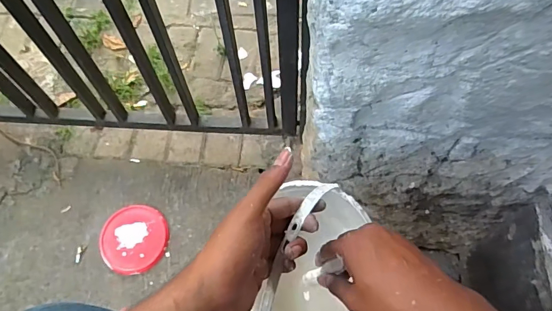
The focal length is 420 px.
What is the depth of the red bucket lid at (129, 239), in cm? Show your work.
Edges: (98, 239), (169, 239)
Real size ~ 19.0 cm
Apparent size = 169 - 98 = 71 px
Distance = focal length * real size / apparent size = 420 * 19.0 / 71 = 112.4 cm
